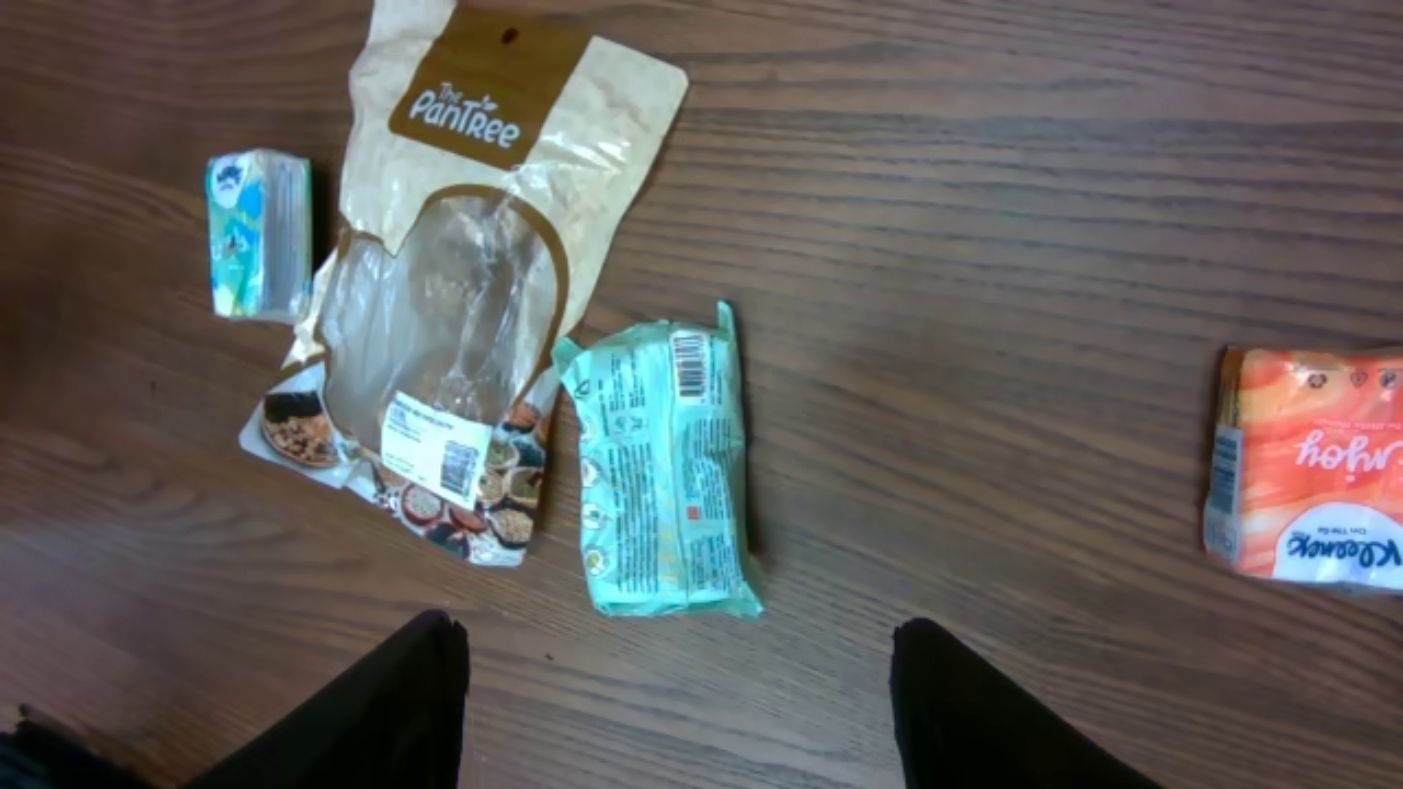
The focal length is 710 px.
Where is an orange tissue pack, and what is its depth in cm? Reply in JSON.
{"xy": [1309, 498], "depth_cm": 22.1}
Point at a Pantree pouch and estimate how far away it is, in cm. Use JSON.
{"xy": [468, 275], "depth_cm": 29.1}
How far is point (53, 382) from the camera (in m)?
0.417
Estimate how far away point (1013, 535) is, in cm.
27.4
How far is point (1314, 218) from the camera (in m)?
0.233
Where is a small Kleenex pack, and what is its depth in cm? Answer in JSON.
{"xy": [259, 231], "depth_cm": 31.0}
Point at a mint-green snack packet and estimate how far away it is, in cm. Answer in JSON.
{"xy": [663, 465], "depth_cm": 28.9}
